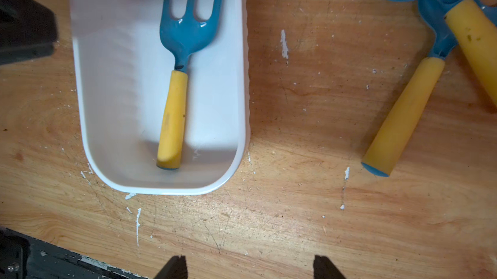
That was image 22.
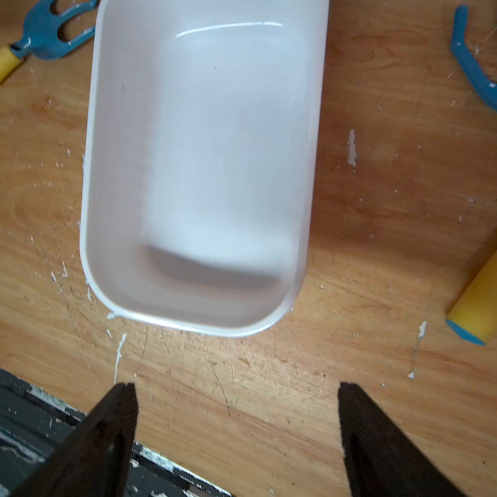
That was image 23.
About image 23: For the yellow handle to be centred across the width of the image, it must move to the left.
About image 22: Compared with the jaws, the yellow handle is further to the right in the image.
